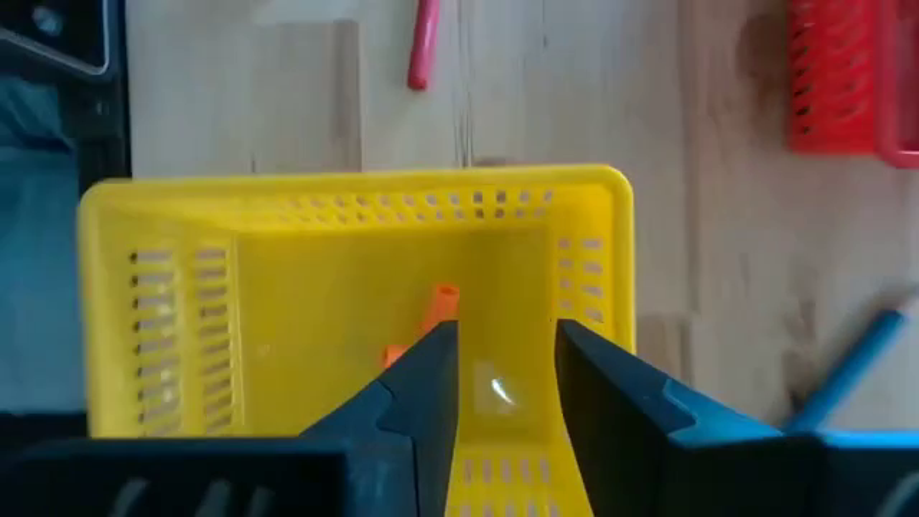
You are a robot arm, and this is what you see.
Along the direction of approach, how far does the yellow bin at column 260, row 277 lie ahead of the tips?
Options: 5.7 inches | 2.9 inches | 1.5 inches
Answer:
2.9 inches
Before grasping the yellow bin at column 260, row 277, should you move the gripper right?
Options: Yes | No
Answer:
No
